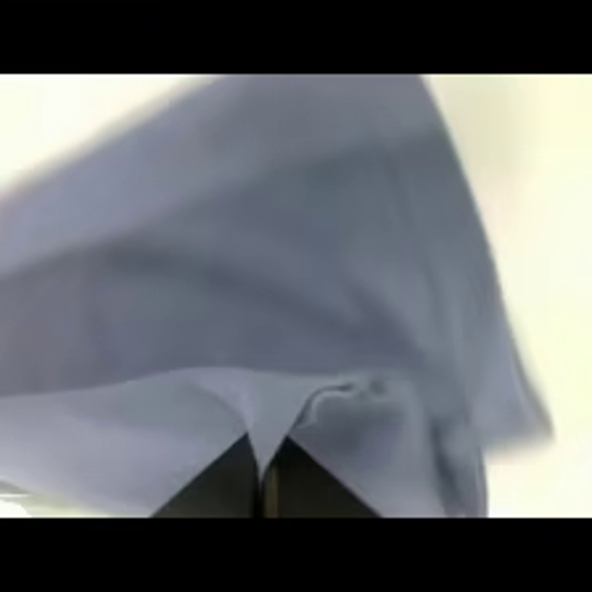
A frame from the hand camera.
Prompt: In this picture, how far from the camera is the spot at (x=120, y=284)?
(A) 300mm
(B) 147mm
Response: A

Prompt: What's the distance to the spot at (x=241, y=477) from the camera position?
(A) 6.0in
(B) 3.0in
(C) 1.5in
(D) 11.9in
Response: A

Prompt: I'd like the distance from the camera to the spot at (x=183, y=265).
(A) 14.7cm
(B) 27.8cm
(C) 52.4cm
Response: B

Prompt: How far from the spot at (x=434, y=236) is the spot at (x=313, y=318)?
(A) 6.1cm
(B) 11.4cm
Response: A

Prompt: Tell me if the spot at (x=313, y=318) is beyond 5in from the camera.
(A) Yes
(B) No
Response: A

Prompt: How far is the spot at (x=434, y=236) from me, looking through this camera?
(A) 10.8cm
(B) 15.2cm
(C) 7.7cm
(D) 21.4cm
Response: D

